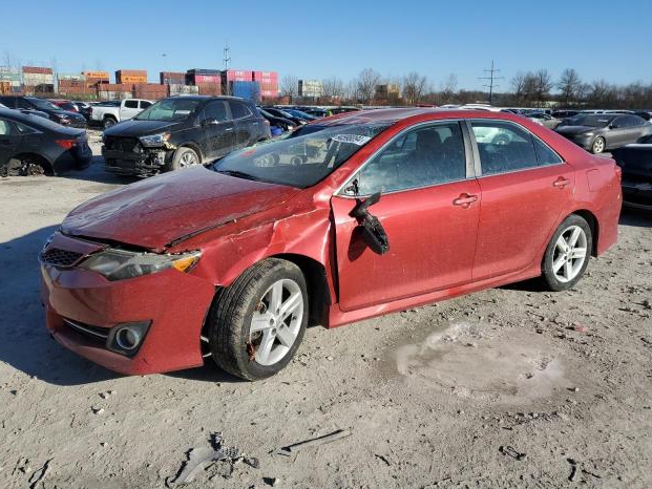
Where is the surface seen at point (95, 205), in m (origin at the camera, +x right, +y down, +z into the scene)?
(-1.57, -0.27, 3.70)

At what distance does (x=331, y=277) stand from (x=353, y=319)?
0.35 meters

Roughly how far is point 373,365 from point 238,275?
1113 millimetres

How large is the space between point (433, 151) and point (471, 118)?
1.71 feet

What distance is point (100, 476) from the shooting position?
8.03 ft

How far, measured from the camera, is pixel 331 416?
9.62ft

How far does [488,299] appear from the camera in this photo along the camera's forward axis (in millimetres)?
4668

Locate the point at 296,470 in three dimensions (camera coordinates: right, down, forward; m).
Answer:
(-0.14, 1.04, 2.50)

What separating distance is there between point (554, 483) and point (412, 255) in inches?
64.0

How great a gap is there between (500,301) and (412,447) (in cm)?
227

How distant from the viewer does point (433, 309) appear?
4.43 m

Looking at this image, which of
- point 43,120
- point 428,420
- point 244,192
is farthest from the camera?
point 43,120

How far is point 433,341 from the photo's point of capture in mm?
3839

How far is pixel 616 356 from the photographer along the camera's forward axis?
12.2ft

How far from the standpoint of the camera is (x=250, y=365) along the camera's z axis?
3.10 meters

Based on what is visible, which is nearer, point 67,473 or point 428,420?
point 67,473

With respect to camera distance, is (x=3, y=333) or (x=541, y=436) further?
(x=3, y=333)

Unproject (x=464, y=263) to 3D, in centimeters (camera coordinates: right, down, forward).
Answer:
(101, 14, 396)

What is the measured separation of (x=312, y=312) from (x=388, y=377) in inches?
24.7

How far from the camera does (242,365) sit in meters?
3.05

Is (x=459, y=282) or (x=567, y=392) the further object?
(x=459, y=282)

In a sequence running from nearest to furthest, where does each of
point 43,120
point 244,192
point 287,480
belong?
point 287,480 → point 244,192 → point 43,120

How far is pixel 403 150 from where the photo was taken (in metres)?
3.80
